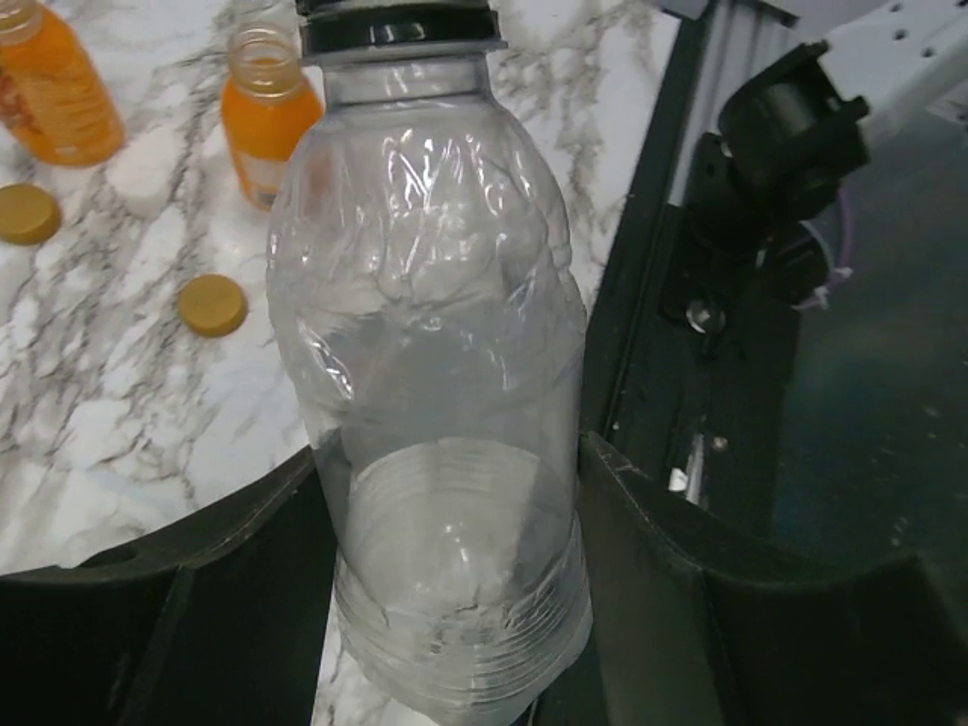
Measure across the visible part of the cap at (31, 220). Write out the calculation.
Physical size ≈ 3.9 cm
Endpoints: (31, 185), (31, 244)
Size in pixels = 244 − 185 = 59 px
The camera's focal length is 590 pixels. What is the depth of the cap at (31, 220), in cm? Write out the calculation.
Depth = focal length × physical size / size in pixels = 590 × 3.9 / 59 = 39.0 cm
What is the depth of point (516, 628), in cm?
10.6
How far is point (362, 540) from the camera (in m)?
0.096
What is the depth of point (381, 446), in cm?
8.3
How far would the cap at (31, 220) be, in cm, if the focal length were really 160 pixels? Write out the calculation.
Depth = focal length × physical size / size in pixels = 160 × 3.9 / 59 = 10.6 cm
